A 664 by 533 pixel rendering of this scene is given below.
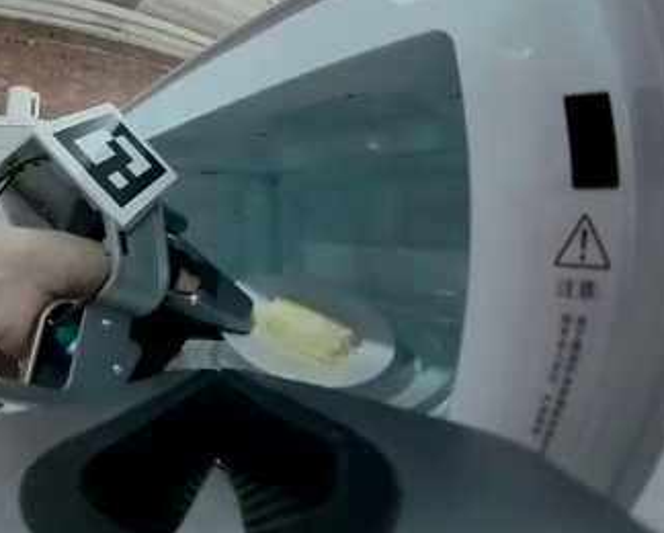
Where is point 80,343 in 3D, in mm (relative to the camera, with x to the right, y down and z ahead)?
(-96, 36, 96)

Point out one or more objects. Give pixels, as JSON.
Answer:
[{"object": "warning label", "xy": [581, 240]}]

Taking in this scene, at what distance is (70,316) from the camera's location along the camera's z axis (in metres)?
0.10

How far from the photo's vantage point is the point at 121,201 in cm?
10.9

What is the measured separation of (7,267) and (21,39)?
257.4 cm

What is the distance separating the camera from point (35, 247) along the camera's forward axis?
9.2 cm

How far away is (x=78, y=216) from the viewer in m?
0.11

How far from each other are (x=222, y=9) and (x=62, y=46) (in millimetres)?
1400

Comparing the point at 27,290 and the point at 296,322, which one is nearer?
the point at 27,290

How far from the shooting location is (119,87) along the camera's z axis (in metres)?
1.75

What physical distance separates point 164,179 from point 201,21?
119.72 inches

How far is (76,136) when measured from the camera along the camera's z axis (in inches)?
3.82

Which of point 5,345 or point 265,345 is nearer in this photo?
point 5,345

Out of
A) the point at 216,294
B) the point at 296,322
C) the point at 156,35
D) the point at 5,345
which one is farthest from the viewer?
the point at 156,35

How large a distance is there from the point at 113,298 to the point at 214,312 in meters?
0.08

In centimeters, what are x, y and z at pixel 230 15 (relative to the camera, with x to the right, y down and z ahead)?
(-73.9, -221.5, 209.1)

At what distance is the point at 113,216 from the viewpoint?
10.3 cm

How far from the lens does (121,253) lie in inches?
4.24
